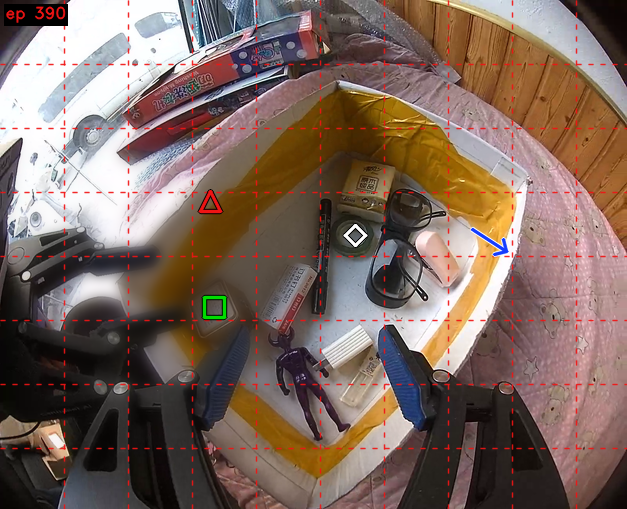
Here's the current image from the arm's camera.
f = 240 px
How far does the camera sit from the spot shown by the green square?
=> 207 millimetres
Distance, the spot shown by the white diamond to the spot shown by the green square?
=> 164 millimetres
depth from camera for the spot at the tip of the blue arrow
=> 131 millimetres
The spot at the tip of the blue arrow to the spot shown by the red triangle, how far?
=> 245 millimetres
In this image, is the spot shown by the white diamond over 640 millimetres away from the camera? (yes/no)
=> No
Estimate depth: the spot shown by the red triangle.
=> 199 millimetres
